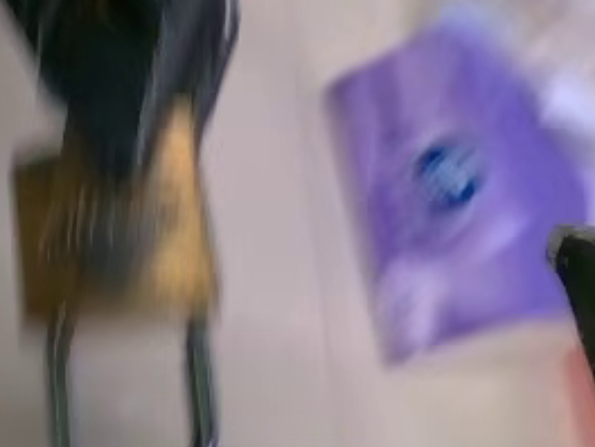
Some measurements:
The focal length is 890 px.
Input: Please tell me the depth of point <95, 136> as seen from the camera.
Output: 10.1 cm
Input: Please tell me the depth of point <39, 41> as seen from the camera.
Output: 10.0 cm
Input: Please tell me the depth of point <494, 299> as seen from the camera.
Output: 33.3 cm
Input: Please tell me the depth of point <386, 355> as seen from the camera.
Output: 33.9 cm
